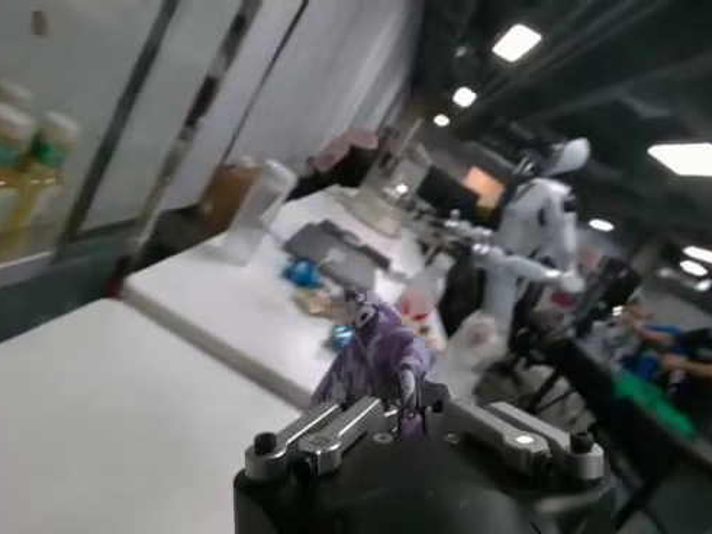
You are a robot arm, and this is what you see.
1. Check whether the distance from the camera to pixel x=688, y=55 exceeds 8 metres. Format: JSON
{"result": false}
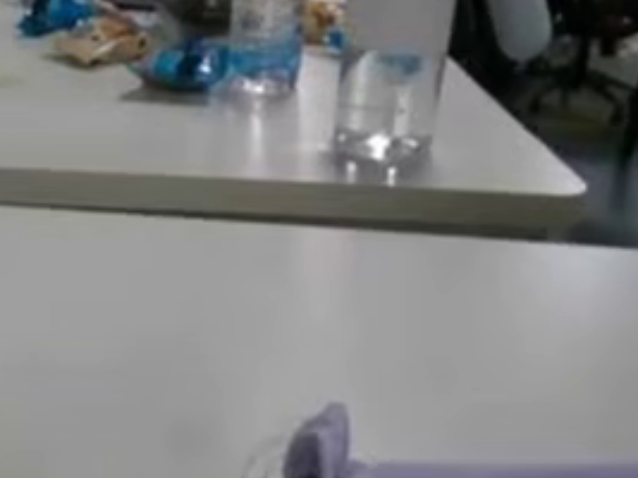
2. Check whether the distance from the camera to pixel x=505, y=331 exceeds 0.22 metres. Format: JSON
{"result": true}
